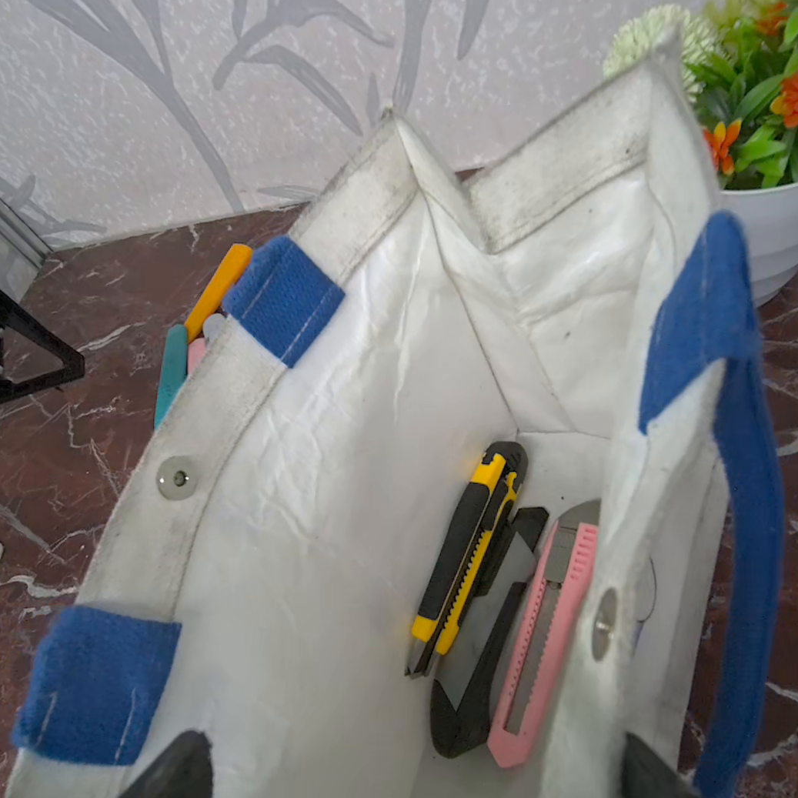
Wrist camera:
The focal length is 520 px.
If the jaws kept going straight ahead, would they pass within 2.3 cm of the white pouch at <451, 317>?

No

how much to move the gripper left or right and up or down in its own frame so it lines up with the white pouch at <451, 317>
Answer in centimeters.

2.4 cm right, 2.9 cm up

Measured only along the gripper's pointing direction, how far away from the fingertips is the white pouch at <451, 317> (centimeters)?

Approximately 20.5 cm

